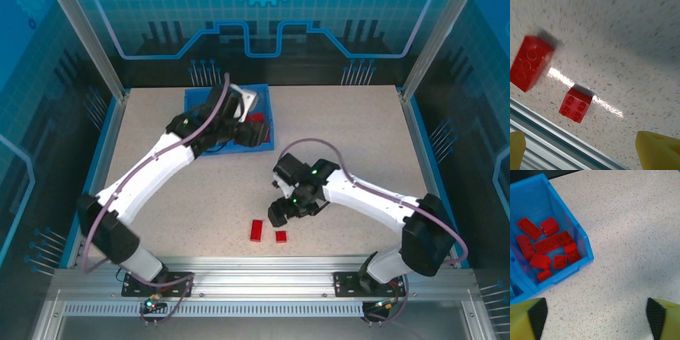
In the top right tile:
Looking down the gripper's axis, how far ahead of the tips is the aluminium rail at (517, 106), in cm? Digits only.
11.7
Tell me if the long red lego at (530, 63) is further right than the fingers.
no
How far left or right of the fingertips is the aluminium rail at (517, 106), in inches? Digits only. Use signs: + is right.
-3.9
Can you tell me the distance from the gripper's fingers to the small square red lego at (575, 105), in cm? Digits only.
7.9
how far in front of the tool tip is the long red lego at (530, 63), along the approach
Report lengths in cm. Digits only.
9.1
